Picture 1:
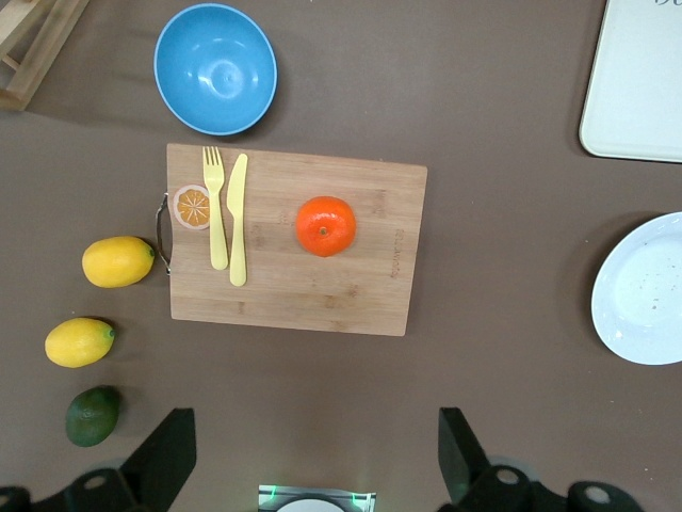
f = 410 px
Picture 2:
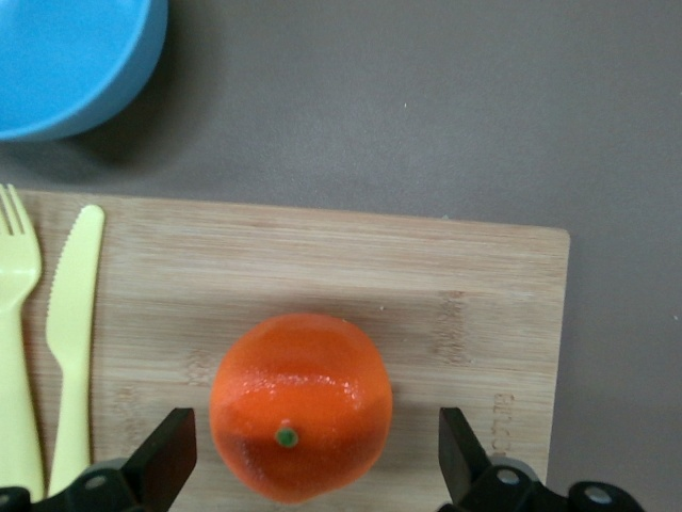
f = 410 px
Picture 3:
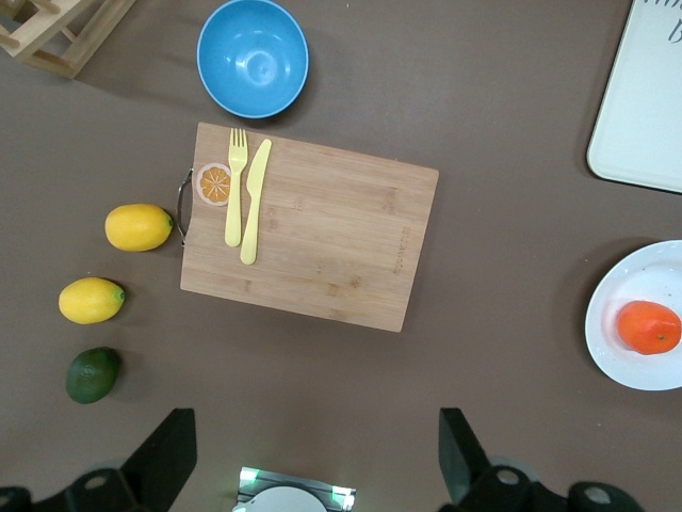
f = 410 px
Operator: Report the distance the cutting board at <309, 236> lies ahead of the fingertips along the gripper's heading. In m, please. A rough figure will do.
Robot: 0.42
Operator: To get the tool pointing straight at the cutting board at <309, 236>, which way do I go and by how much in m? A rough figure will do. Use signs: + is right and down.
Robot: [-0.04, -0.06]
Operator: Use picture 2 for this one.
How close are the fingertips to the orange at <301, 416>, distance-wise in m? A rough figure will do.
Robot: 0.02
